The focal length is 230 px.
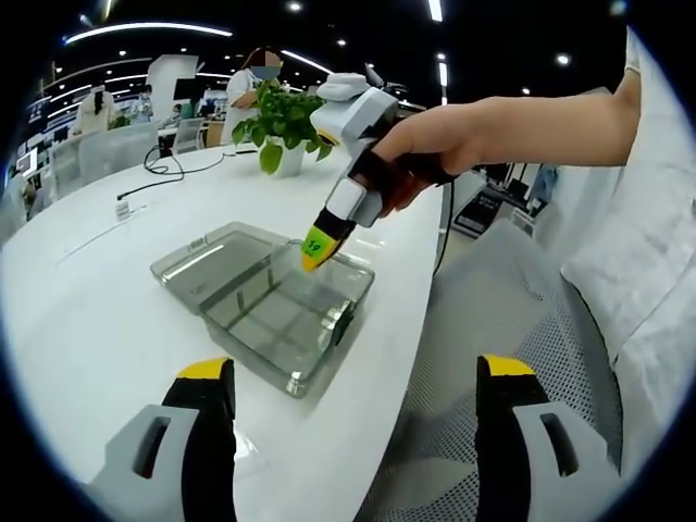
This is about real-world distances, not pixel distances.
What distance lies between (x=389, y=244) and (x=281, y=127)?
46.0 cm

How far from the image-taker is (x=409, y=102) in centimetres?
445.2

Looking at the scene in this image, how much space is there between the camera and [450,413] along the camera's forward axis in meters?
0.16

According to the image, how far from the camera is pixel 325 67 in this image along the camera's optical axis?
157.57 inches

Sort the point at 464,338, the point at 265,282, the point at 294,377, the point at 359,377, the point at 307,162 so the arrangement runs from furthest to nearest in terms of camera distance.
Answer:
the point at 307,162 → the point at 265,282 → the point at 464,338 → the point at 359,377 → the point at 294,377

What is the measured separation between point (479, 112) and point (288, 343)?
278 millimetres

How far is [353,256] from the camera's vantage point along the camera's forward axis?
1.253ft

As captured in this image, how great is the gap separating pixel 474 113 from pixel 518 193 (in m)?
3.53

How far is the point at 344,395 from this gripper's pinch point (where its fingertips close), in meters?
0.09

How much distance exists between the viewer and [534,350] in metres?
0.14

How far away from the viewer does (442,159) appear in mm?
186

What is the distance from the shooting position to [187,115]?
7.720 ft

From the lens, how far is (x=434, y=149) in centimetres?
16.8

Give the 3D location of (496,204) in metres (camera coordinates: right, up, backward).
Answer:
(1.846, 0.709, -2.489)

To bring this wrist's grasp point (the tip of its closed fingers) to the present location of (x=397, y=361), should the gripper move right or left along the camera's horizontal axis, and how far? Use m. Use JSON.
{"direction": "right", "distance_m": 0.044}

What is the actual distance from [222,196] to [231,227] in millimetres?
228

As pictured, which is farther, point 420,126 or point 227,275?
point 227,275

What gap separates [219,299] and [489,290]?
0.30m

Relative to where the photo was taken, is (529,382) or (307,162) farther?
(307,162)

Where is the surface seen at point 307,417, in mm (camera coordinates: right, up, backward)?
(-39, -132, -157)

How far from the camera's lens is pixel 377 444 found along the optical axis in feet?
0.48

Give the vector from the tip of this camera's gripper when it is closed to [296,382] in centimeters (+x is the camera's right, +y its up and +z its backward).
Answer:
(-4.4, -2.8, -2.6)

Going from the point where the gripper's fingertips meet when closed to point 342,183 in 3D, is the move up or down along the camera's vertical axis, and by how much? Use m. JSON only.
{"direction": "up", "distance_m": 0.121}

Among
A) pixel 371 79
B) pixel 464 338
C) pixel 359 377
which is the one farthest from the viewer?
pixel 371 79

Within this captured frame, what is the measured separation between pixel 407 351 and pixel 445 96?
580.2 centimetres

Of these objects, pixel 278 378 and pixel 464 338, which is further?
pixel 464 338

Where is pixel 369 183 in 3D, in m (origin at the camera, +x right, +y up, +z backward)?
(0.013, 0.063, -0.182)
